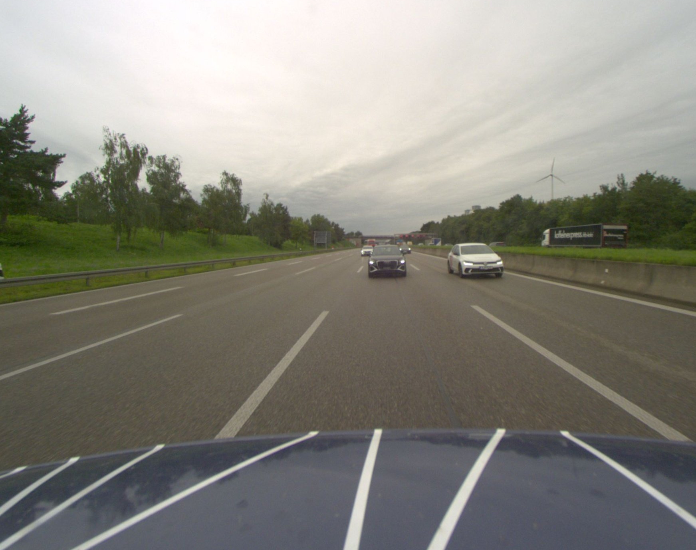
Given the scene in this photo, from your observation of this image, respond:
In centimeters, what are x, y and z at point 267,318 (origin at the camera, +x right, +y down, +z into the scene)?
(-185, 101, 890)

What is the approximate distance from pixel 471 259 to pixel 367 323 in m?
11.2

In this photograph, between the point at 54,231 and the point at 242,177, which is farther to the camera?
the point at 242,177

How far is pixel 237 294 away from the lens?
13.7m

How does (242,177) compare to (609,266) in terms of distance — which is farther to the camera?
(242,177)

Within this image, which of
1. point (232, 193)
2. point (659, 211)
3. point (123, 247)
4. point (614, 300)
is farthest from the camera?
point (232, 193)

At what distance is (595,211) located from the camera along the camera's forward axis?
63298 mm

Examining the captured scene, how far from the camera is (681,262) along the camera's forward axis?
9.05m

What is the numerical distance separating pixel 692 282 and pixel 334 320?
25.5 feet

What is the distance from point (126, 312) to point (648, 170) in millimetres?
67680

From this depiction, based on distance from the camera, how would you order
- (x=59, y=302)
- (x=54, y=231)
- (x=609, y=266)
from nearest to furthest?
(x=609, y=266) → (x=59, y=302) → (x=54, y=231)

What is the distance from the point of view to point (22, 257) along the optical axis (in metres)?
26.4

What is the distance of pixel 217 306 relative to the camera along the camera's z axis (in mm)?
11160

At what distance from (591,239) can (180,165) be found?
4737 centimetres

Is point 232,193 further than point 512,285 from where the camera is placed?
Yes

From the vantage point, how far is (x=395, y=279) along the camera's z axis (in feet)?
54.5

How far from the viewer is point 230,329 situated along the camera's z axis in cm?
795

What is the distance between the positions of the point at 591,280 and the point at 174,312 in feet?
40.4

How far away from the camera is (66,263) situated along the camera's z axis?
24.0 meters

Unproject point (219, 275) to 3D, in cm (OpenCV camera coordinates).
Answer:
(-790, -6, 2369)

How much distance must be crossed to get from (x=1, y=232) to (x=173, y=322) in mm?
30054

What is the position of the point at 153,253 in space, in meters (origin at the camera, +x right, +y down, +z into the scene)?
(-19.86, -2.34, 39.39)

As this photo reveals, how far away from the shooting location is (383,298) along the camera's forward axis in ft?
37.0
